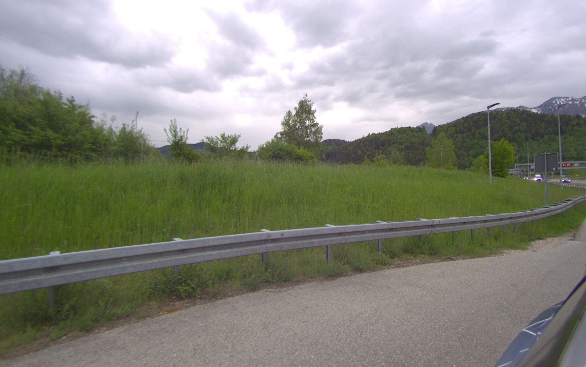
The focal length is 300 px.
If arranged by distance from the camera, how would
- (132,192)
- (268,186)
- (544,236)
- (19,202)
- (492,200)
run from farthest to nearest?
(492,200) → (544,236) → (268,186) → (132,192) → (19,202)

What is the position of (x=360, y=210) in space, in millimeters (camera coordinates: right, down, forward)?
(2235, 925, 9458)

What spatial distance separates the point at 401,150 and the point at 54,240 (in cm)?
3925

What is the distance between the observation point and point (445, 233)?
740 cm

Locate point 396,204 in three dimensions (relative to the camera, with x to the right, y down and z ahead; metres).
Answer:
(3.63, 0.80, 10.23)

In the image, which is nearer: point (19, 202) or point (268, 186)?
point (19, 202)

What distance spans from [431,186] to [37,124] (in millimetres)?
16632

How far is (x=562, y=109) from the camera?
122 feet

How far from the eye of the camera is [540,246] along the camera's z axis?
778 centimetres

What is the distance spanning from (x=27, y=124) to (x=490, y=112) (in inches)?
1057

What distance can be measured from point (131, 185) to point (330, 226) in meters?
4.83

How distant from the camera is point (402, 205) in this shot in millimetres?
10267

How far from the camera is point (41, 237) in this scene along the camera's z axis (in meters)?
5.03

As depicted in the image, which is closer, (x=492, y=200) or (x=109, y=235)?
(x=109, y=235)

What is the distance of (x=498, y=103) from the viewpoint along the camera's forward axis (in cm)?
2197

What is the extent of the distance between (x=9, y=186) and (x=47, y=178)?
1.28 m

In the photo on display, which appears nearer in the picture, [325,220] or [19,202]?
[19,202]

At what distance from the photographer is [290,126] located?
42.5m

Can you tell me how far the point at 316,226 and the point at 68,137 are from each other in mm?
9455

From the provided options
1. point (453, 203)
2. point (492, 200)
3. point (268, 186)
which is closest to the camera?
point (268, 186)

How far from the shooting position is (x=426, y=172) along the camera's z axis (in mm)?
27279

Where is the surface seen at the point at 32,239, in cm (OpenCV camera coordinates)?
(-430, 95, 508)

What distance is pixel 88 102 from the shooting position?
13.3 metres
